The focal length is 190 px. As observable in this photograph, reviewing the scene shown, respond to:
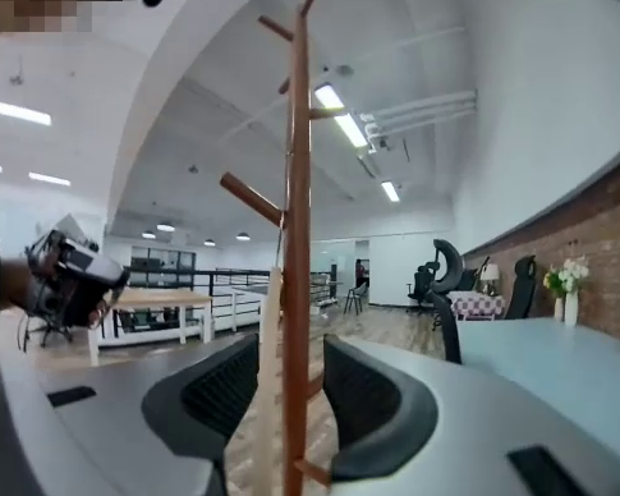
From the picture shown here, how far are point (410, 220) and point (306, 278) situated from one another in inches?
221.81

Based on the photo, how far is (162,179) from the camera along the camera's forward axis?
11.985 feet

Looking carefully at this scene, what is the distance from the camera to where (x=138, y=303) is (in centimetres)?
126.3

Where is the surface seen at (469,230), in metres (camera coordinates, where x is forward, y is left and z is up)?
(2.888, -2.781, 0.274)

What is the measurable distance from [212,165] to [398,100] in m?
3.505

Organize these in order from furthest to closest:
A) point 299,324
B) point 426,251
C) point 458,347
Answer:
point 426,251
point 458,347
point 299,324

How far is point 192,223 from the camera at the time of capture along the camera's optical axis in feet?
17.863

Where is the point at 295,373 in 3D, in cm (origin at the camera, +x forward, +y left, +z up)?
(20.3, 1.4, -14.6)

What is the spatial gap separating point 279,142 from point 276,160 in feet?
1.814

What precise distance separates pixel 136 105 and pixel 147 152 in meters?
2.781

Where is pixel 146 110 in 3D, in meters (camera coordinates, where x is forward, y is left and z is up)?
(0.897, 1.134, 0.976)

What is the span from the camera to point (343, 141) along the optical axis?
3158 millimetres

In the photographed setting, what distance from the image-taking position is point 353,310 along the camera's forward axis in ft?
16.051

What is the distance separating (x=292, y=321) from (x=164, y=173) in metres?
4.894

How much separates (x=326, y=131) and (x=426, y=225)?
3.655 m

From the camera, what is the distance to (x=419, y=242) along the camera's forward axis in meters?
4.872

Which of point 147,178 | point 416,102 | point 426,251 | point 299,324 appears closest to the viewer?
point 299,324

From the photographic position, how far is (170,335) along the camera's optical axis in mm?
2071

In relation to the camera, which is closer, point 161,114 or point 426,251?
point 161,114

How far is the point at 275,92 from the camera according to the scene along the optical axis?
207.1cm

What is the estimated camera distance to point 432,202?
4.747 meters

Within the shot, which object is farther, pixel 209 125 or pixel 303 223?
pixel 209 125

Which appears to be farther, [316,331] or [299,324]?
[316,331]
